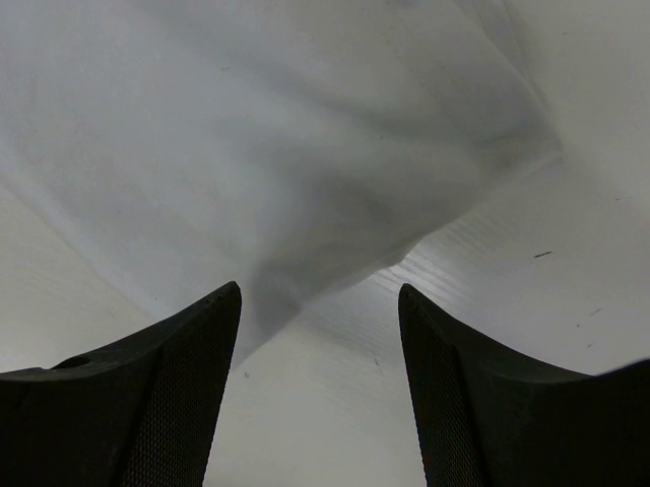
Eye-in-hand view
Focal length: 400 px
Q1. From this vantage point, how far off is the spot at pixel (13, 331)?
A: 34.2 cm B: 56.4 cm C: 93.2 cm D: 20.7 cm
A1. D

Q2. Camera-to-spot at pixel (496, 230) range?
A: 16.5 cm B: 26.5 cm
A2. A

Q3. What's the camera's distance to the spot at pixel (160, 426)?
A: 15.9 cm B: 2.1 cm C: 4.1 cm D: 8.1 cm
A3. D

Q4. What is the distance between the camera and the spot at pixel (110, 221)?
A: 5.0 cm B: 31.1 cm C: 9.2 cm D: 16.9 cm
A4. D

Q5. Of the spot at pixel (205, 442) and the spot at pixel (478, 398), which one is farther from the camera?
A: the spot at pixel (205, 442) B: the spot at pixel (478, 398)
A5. A

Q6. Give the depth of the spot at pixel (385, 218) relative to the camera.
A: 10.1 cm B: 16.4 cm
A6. B

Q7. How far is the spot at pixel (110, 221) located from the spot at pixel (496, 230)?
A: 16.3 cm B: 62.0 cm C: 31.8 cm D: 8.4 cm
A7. A

